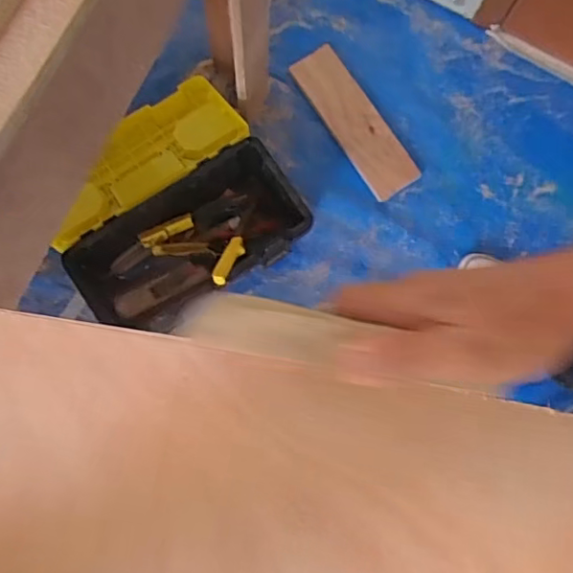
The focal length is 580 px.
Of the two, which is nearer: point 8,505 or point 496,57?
point 8,505

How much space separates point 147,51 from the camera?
0.65 metres

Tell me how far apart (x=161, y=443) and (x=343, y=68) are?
3.294 ft

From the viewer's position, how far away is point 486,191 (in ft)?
3.83

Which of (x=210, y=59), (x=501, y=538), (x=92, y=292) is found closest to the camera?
(x=501, y=538)

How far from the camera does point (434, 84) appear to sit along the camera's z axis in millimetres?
1187

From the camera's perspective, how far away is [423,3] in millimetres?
1224

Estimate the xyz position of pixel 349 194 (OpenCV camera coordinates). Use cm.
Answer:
(12.4, -18.3, 114.8)

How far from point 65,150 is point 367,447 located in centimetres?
42.5

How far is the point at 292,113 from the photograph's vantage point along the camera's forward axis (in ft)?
3.87

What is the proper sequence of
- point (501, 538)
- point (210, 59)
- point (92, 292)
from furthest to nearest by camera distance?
point (210, 59) > point (92, 292) > point (501, 538)

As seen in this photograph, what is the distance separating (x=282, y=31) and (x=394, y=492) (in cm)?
109.9

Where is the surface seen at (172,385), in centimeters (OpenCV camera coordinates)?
(-6.5, 5.7, 33.5)

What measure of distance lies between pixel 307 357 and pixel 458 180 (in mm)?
951

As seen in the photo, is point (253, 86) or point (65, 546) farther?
point (253, 86)

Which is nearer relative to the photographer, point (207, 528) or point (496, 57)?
point (207, 528)

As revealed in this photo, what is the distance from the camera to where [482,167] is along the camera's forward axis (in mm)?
1175

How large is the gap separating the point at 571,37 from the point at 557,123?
171 mm

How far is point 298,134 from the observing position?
114.1cm

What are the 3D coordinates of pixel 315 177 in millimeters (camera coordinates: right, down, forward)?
(57, -212, 1136)

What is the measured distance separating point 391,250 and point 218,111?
0.43 metres

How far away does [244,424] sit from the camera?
33.0cm

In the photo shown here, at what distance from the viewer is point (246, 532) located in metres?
0.32
